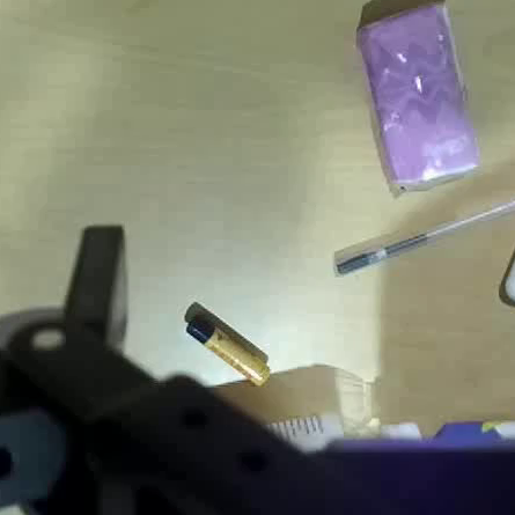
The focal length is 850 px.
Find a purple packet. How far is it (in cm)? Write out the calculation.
Position in the image: (419, 95)
Endpoints: (399, 13), (436, 183)
Size in pixels = sqrt((436 - 399)^2 + (183 - 13)^2) = 174 px
Actual size: about 11.4 cm
Distance = focal length * actual size / size in pixels = 850 * 11.4 / 174 = 55.7 cm
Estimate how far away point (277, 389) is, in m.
0.621
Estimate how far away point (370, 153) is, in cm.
58.0
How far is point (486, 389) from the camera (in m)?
0.628
